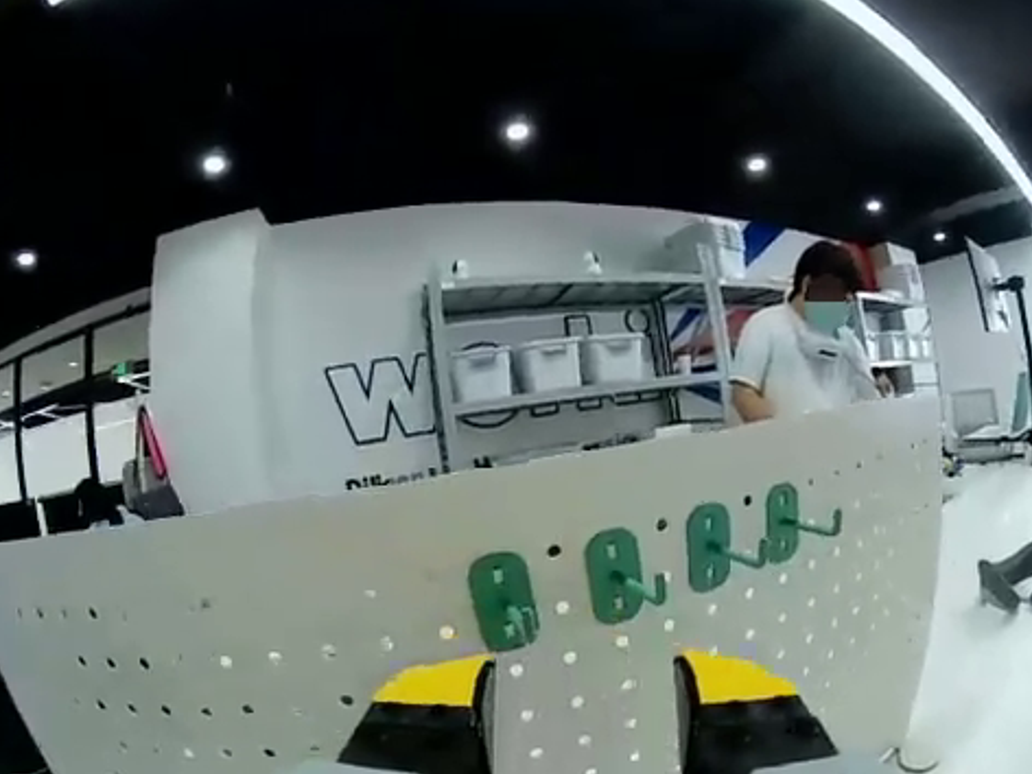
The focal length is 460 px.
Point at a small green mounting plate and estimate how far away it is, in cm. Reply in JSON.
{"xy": [499, 576], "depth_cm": 18.1}
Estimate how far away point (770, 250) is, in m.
3.476
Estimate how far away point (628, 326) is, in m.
2.951
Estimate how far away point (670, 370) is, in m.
3.018
